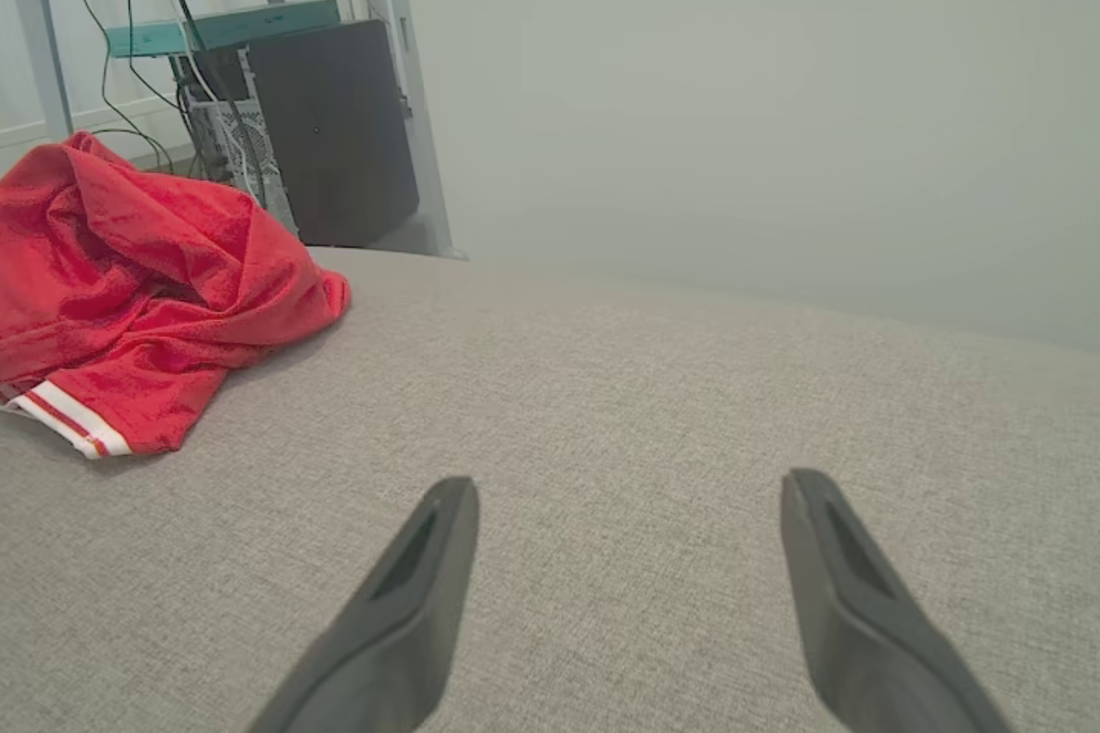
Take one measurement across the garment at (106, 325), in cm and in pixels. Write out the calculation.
Real span: about 13.4 cm
Edges: (64, 437), (165, 174)
Span in pixels = sqrt((165 - 64)^2 + (437 - 174)^2) = 282 px
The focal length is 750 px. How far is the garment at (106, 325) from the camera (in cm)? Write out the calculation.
Distance = focal length * real span / span in pixels = 750 * 13.4 / 282 = 35.6 cm
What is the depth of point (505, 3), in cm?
77.6
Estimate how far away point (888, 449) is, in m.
0.295
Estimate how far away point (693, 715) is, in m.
0.200
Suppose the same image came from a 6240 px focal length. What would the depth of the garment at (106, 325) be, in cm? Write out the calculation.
Distance = focal length * real span / span in pixels = 6240 * 13.4 / 282 = 296.5 cm
